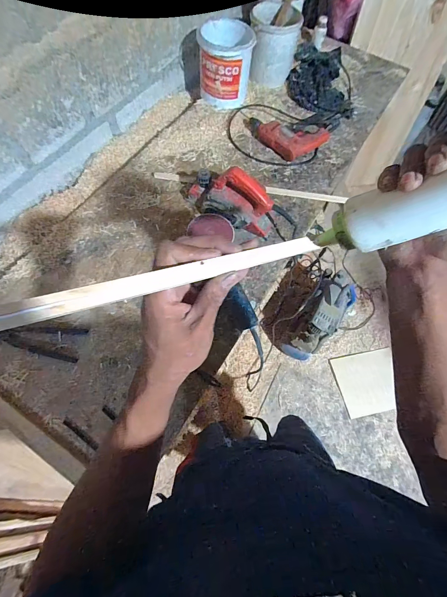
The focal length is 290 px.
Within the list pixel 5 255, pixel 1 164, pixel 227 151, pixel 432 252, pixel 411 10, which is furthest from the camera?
pixel 411 10

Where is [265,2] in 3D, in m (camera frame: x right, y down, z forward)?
(0.150, -1.063, 1.056)

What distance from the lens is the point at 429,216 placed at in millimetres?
232

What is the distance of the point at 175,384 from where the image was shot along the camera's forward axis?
0.286m

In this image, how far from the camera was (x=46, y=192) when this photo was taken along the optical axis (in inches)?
35.07

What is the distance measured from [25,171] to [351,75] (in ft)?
4.069

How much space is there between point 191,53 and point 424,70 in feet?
4.299

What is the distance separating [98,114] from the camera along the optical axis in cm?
90.1

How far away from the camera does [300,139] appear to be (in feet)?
3.149

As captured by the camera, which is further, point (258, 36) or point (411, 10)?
point (411, 10)

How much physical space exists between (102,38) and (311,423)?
159.0 centimetres

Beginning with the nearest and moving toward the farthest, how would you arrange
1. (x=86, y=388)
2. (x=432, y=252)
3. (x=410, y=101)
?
(x=432, y=252) < (x=86, y=388) < (x=410, y=101)

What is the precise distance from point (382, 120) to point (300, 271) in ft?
3.750

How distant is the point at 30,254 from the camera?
0.786 metres

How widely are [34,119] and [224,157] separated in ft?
1.753

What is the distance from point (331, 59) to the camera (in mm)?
1119

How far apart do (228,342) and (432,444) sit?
1.486 ft

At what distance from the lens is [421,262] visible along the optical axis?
0.262m

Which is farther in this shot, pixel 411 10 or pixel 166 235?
pixel 411 10

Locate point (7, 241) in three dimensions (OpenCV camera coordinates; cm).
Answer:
(-61.2, -16.0, 83.3)

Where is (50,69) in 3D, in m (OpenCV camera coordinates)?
(-0.427, -0.565, 0.727)

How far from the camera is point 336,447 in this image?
1.347m
